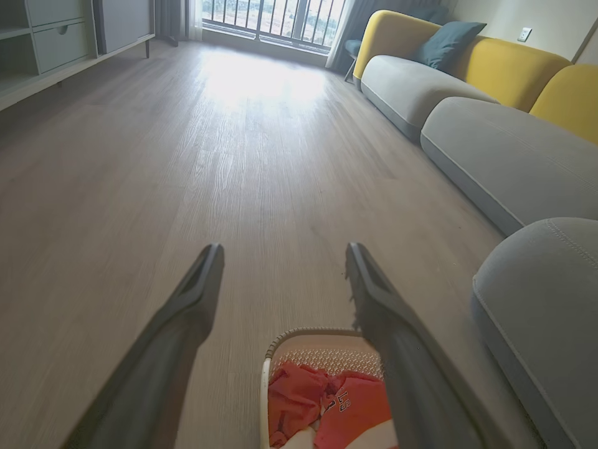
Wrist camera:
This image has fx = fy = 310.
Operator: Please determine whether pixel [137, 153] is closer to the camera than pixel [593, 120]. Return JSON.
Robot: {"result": true}
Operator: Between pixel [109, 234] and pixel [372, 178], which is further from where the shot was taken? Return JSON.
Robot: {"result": "pixel [372, 178]"}
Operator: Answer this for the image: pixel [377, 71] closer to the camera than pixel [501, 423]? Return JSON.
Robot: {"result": false}
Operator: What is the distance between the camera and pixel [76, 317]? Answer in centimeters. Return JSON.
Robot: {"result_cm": 58.9}
